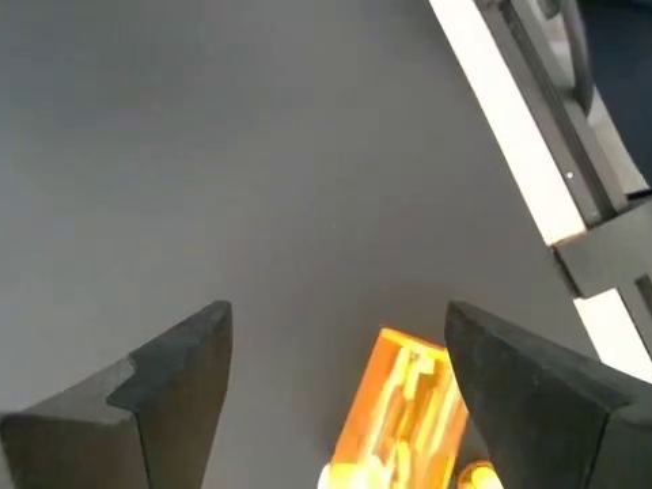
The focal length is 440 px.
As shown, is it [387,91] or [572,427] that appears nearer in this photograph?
[572,427]

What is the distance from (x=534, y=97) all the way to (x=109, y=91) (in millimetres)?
189

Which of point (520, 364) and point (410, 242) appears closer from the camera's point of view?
point (520, 364)

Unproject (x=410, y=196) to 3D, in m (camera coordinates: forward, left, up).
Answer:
(0.192, -0.036, 0.021)

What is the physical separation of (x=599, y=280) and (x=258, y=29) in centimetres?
17.9

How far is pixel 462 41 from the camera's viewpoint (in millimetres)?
195

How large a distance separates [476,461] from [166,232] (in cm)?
16.5

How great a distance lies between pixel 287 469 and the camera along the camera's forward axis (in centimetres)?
18.7

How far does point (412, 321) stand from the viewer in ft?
0.622

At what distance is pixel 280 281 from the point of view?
191 millimetres

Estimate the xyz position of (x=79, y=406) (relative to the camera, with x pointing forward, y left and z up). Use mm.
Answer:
(56, 33, -22)

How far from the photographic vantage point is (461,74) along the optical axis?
0.194 m

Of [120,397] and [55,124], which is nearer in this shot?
[120,397]

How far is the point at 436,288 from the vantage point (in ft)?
0.625

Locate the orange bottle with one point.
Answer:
[401, 409]

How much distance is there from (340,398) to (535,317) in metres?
0.089

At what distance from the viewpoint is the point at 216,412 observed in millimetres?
92

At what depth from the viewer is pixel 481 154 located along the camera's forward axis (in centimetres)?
19.3
